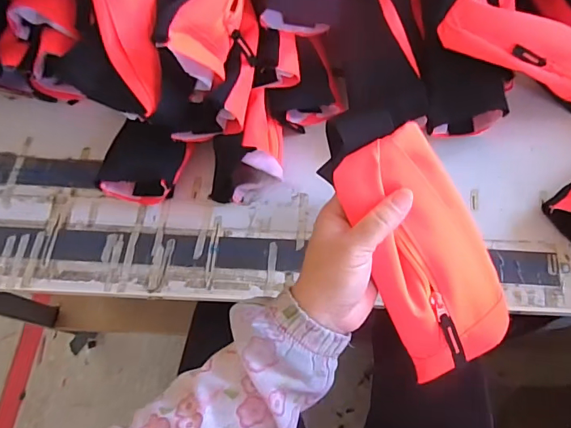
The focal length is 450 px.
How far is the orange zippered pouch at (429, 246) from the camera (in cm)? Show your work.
Endpoints: (374, 141), (472, 360)
Actual size ≈ 19.1 cm
Size in the image = sqrt((472 - 374)^2 + (360 - 141)^2) = 240 px
Depth = focal length * actual size / size in the image = 450 * 19.1 / 240 = 35.8 cm
